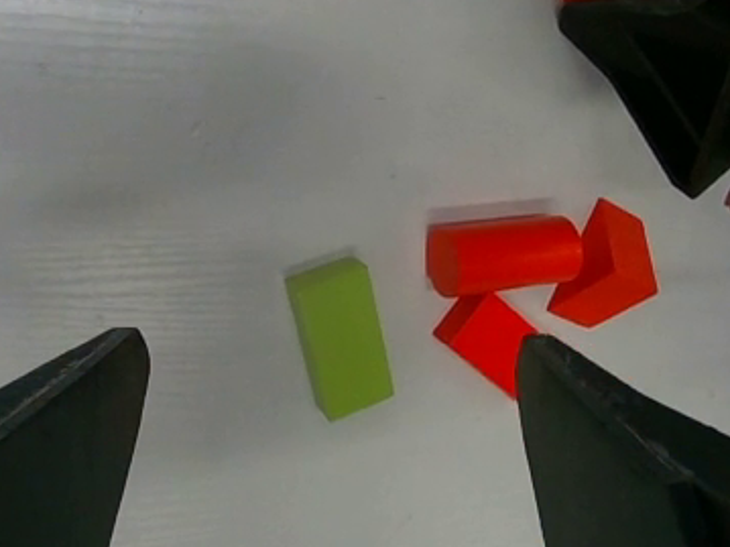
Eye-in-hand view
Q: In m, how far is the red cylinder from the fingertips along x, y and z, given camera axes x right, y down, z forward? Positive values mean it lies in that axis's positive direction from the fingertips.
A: (0.051, -0.018, 0.117)
